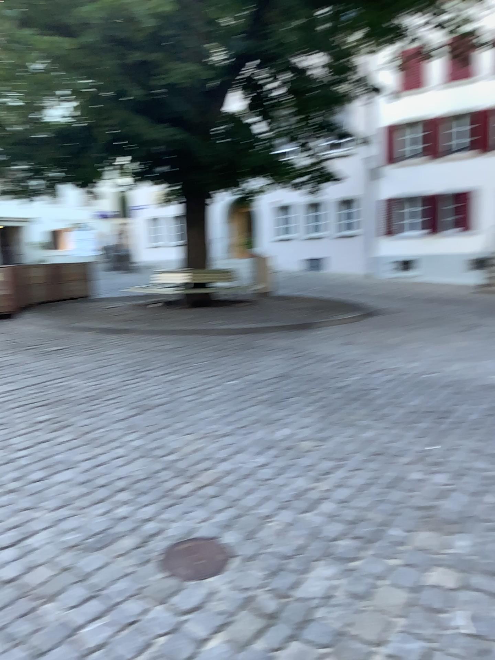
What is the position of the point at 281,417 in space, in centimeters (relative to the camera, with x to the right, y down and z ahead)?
(26, 72, 414)

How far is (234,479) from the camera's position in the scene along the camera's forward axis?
3.07m

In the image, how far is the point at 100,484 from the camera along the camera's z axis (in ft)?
9.93

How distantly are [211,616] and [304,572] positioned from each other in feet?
1.46

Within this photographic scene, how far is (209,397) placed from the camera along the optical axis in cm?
467

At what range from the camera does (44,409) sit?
4375 mm

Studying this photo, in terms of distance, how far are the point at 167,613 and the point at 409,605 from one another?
0.88m

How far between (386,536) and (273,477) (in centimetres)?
81

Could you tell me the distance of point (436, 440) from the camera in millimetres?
3584

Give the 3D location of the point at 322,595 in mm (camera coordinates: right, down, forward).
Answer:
(286, 1028, 2057)

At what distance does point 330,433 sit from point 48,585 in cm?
215

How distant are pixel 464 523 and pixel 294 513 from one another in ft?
2.58

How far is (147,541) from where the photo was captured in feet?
8.05

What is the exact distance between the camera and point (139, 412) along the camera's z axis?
169 inches

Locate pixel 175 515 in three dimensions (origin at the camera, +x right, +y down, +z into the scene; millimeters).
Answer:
(-349, 948, 2682)

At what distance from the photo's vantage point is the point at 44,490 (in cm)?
297

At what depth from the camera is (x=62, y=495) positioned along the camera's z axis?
291 centimetres
